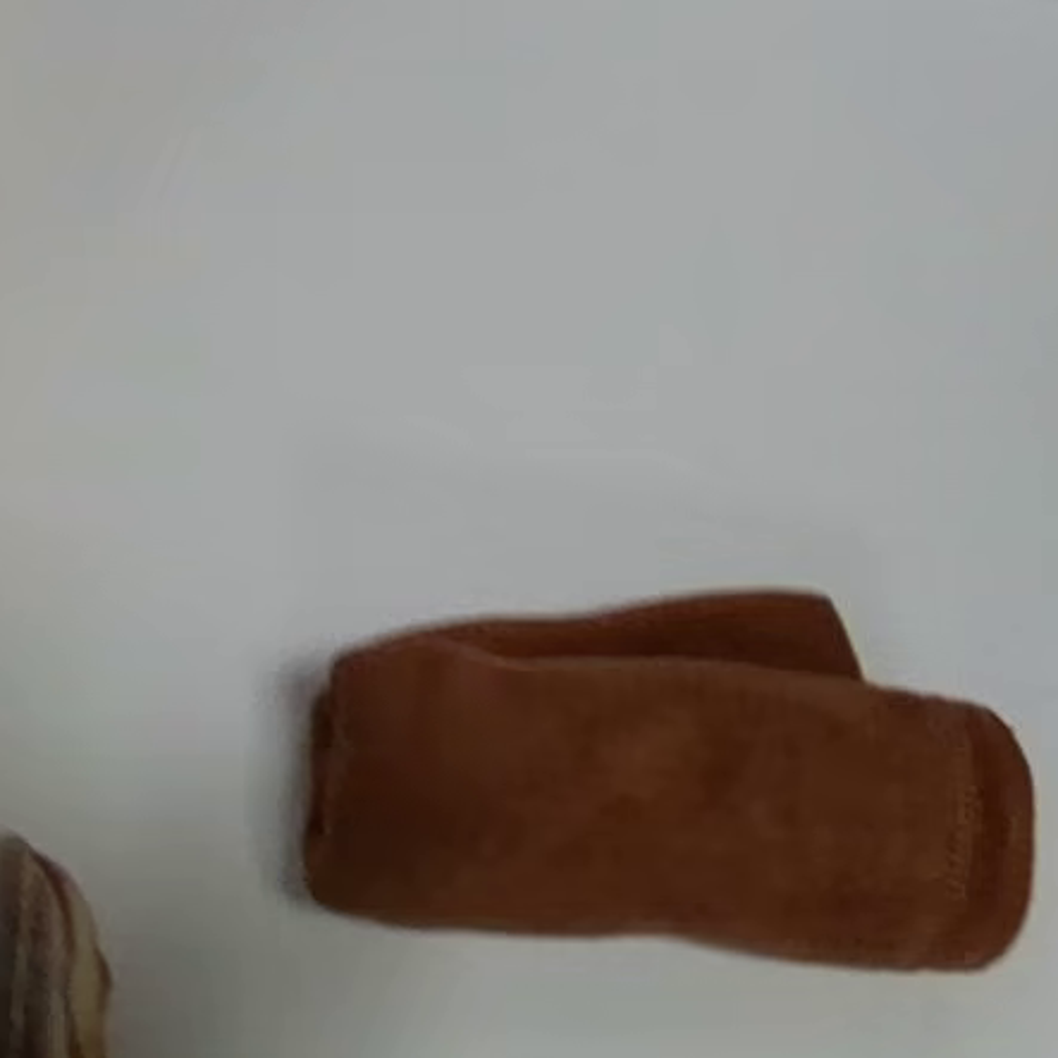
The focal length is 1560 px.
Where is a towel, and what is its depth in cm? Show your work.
Location: (634, 772)
Edges: (309, 731), (1032, 798)
Size in the image = sqrt((1032 - 309)^2 + (798 - 731)^2) = 726 px
Real size ≈ 15.5 cm
Distance from the camera = focal length * real size / size in the image = 1560 * 15.5 / 726 = 33.3 cm
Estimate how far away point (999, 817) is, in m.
0.328
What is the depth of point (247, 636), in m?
0.386
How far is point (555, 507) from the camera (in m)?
0.414
